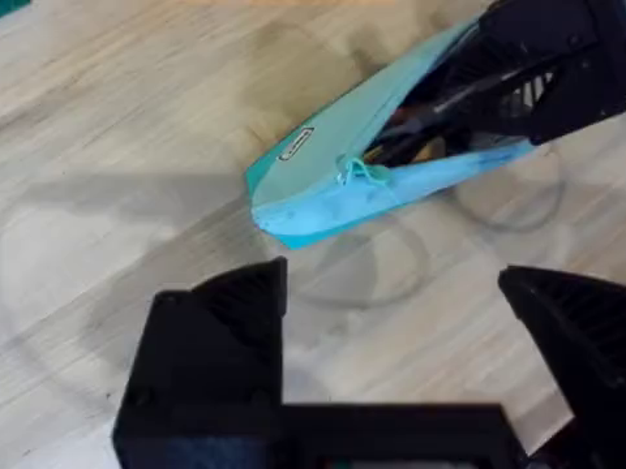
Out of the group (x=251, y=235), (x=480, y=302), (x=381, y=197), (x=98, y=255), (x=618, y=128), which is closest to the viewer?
(x=381, y=197)

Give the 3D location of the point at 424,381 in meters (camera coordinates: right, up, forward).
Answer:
(0.100, -0.133, 0.435)

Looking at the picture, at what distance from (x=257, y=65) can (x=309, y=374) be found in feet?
0.851

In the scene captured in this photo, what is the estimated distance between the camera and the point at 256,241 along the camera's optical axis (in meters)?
0.386

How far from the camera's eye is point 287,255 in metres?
0.394

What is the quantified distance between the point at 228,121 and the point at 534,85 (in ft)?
0.712

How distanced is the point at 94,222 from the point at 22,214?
0.049 m

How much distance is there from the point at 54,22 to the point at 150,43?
68mm

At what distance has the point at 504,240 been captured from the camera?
458mm

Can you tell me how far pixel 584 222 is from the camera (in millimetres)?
486

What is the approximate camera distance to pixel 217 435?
9.7cm

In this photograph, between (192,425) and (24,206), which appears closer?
(192,425)

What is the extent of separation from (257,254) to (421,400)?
0.202m

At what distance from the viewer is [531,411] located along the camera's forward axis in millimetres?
470

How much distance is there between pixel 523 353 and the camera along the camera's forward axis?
18.35 inches

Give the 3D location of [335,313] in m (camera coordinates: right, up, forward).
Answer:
(0.019, -0.068, 0.408)

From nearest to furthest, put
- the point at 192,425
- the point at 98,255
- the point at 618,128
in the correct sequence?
1. the point at 192,425
2. the point at 98,255
3. the point at 618,128

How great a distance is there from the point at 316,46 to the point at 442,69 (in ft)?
0.391

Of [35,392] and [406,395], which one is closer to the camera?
[35,392]

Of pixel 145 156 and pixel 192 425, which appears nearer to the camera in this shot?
pixel 192 425

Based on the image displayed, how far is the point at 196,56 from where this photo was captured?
37.0 centimetres

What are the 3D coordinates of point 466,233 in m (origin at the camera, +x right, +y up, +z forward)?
(0.140, 0.001, 0.445)

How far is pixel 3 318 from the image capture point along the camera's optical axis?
331 mm
